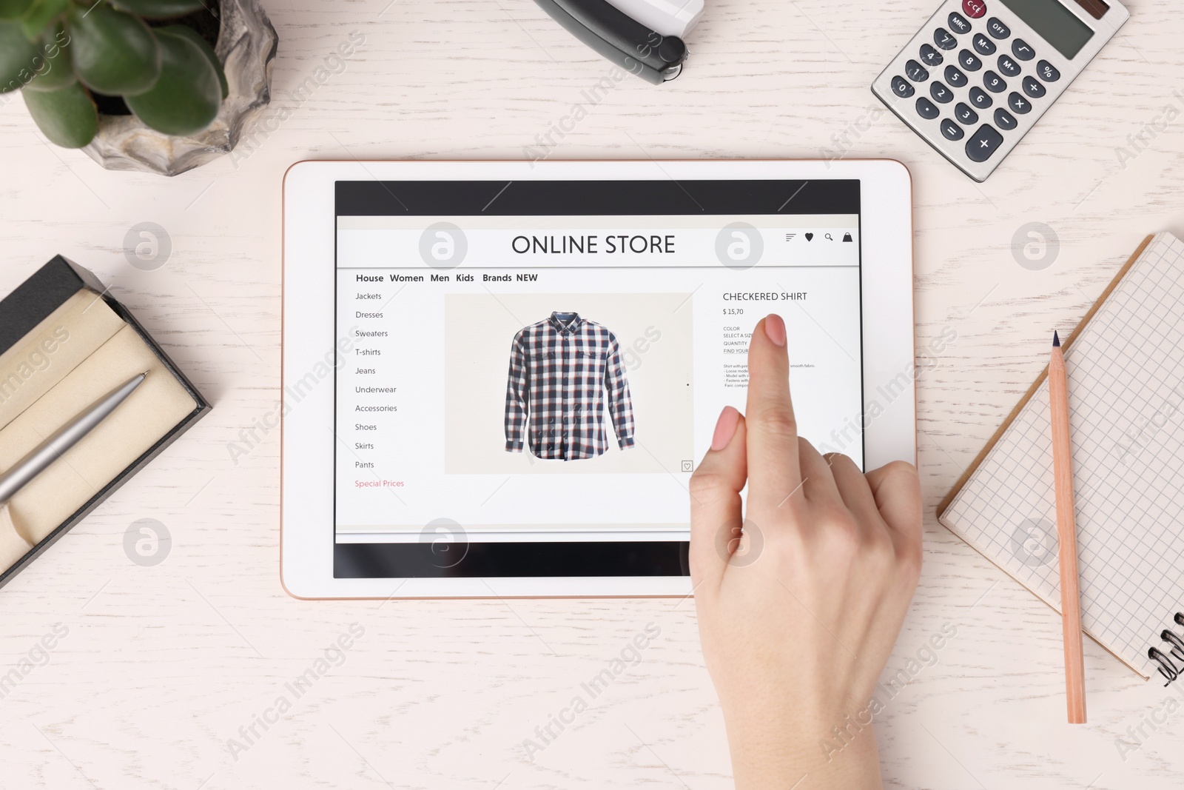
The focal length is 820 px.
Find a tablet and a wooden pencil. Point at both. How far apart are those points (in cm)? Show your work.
Tablet: at (564, 359), depth ≈ 32.3 cm
Wooden pencil: at (1065, 541), depth ≈ 31.4 cm
Difference across the image ≈ 20.4 cm
Depth difference = 32.3 - 31.4 = 0.9 cm
Straight-line distance = sqrt(difference across the image^2 + depth difference^2) = sqrt(20.4^2 + 0.9^2) = 20.4 cm
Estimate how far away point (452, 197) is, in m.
0.33
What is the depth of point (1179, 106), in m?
0.33
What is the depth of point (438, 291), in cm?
32.5
